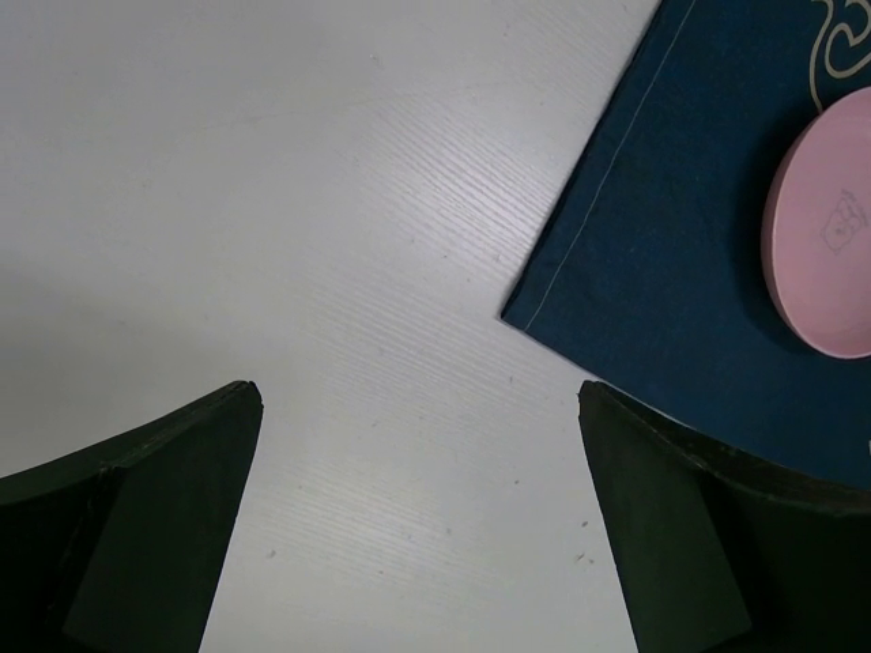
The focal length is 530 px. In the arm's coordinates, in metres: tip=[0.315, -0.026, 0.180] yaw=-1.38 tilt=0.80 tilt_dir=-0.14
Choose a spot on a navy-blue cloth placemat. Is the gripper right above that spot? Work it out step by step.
Navy-blue cloth placemat: pixel (643, 286)
Going straight down, the gripper lands at: (336, 323)
Error right in the image ≈ 0.211 m
Error up in the image ≈ 0.016 m
Image right, in the arm's axes = (cos(yaw), sin(yaw)) = (cos(-1.38), sin(-1.38)) = (0.190, -0.982)
Image up, in the arm's axes = (-sin(yaw), cos(yaw)) = (0.982, 0.190)
Move = error right * image right + error up * image up = 0.211 * (0.190, -0.982) + 0.016 * (0.982, 0.190) = (0.056, -0.204) m
Target = tip + move = (0.315, -0.026) + (0.056, -0.204) = (0.371, -0.230) m
Length of the move = sqrt(0.056^2 + (-0.204)^2) = 0.212 m
Lined up (within 0.02 m)? 0.212 >= 0.02, so no
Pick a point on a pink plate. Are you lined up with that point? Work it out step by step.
Pink plate: pixel (814, 227)
Going straight down, the gripper lands at: (336, 323)
Error right in the image ≈ 0.362 m
Error up in the image ≈ 0.057 m
Image right, in the arm's axes = (cos(yaw), sin(yaw)) = (cos(-1.38), sin(-1.38)) = (0.190, -0.982)
Image up, in the arm's axes = (-sin(yaw), cos(yaw)) = (0.982, 0.190)
Move = error right * image right + error up * image up = 0.362 * (0.190, -0.982) + 0.057 * (0.982, 0.190) = (0.125, -0.345) m
Target = tip + move = (0.315, -0.026) + (0.125, -0.345) = (0.440, -0.371) m
Length of the move = sqrt(0.125^2 + (-0.345)^2) = 0.367 m
Lined up (within 0.02 m)? 0.367 >= 0.02, so no
